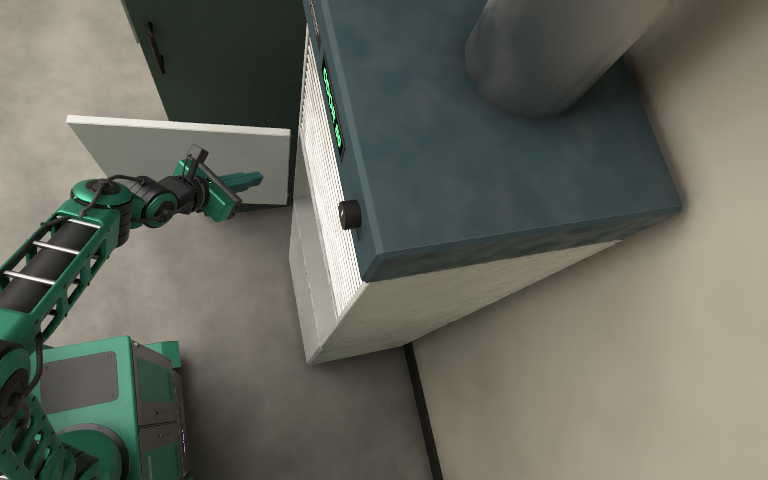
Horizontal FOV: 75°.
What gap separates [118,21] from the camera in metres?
2.208

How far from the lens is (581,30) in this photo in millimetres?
472

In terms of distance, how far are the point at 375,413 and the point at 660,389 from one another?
1.341 meters

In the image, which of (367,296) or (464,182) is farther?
(367,296)

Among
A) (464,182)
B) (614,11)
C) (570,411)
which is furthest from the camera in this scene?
(570,411)

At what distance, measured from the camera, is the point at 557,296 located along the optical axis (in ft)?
3.077

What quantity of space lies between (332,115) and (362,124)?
0.289ft

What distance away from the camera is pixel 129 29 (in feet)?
7.239

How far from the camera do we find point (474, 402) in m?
1.406

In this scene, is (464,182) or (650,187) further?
(650,187)

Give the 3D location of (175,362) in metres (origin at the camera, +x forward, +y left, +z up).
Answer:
(1.723, 0.719, -0.422)

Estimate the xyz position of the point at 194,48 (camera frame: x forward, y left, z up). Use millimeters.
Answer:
(1093, 414, 419)

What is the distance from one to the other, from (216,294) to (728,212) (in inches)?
67.90

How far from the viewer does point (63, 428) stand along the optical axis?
1.032 metres

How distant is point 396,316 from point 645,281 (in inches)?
18.73

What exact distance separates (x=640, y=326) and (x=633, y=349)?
44 mm

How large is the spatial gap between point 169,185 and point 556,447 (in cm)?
90.2

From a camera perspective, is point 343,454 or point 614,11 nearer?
point 614,11

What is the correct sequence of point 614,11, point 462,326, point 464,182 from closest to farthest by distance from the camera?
point 614,11 < point 464,182 < point 462,326

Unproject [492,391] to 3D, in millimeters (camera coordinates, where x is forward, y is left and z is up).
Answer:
(1280, -278, -388)

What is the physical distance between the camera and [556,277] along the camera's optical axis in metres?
0.932

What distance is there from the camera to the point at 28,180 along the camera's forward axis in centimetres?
192.1

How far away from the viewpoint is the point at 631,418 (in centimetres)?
79.0
